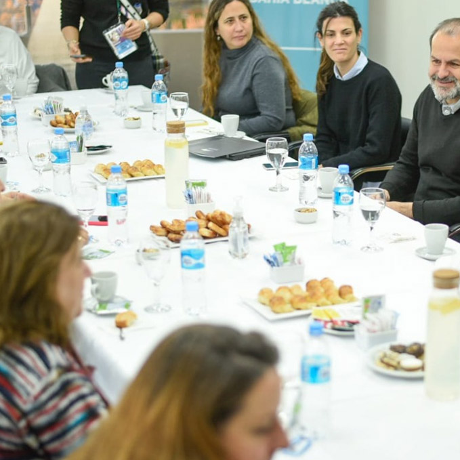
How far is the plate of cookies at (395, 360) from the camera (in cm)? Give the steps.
Edge pixels: (367, 361), (423, 360)
Physical span parallel to the image plane: about 11.4 cm
Span in pixels = sqrt((423 - 367)^2 + (361 - 360)^2) = 56 px
Focal length: about 920 px
Depth = focal length * physical span / span in pixels = 920 * 11.4 / 56 = 187.3 cm
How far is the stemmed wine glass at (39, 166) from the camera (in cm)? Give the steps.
Edge pixels: (38, 139), (38, 194)
Physical span parallel to the image plane: about 19.6 cm
Span in pixels = 194 - 139 = 55 px
Depth = focal length * physical span / span in pixels = 920 * 19.6 / 55 = 327.9 cm
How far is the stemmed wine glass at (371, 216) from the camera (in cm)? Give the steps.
Edge pixels: (372, 187), (372, 251)
Physical span parallel to the image plane: about 18.3 cm
Span in pixels = 251 - 187 = 64 px
Depth = focal length * physical span / span in pixels = 920 * 18.3 / 64 = 263.1 cm
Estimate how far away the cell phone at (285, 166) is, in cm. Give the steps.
Edge pixels: (263, 167), (298, 164)
Physical span parallel to the image plane: about 14.0 cm
Span in pixels = sqrt((298 - 263)^2 + (167 - 164)^2) = 35 px
Depth = focal length * physical span / span in pixels = 920 * 14.0 / 35 = 368.0 cm
